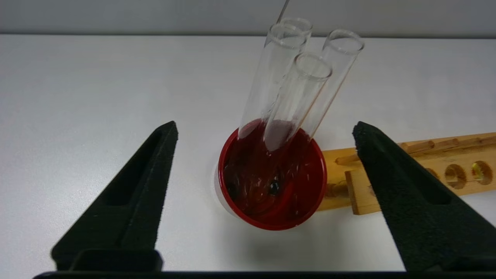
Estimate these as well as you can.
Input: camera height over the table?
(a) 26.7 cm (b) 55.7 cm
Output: a
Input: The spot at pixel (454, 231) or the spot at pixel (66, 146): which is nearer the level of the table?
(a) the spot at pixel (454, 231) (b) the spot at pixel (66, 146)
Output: b
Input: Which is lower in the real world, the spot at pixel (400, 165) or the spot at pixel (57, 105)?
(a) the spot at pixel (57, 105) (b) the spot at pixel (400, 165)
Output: a
